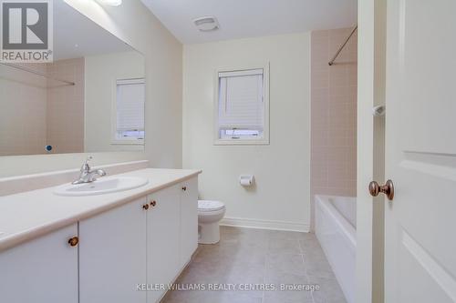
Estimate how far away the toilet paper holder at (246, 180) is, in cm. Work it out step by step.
Edges: (239, 180), (254, 180)
True size ≈ 18.3 cm
Apparent size = 254 - 239 = 15 px
Focal length ≈ 210 px
Distance from the camera = focal length · true size / apparent size = 210 · 18.3 / 15 = 256.2 cm
